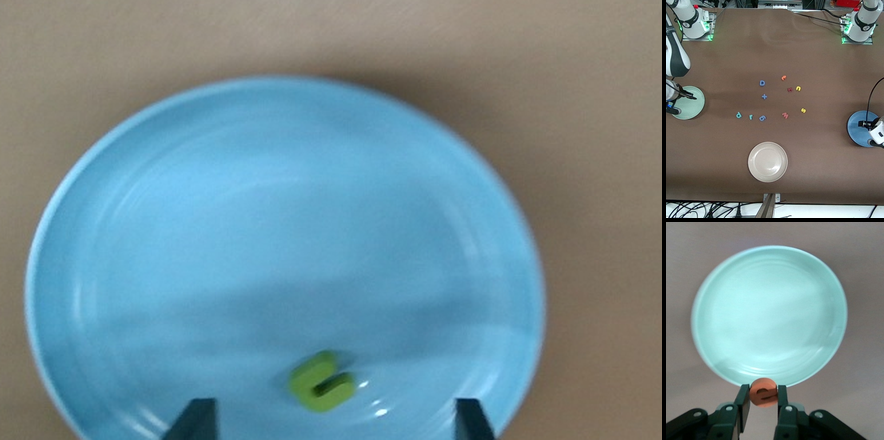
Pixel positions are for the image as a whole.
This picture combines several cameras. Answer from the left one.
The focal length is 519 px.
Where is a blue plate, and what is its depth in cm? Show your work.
Location: (285, 284)
Edges: (26, 303), (543, 303)
Span in pixels = 543 - 26 = 517 px
Real span ≈ 19.5 cm
Depth = focal length · real span / span in pixels = 519 · 19.5 / 517 = 19.6 cm
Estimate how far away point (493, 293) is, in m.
0.209
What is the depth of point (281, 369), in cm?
22.8
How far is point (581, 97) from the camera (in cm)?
20.3
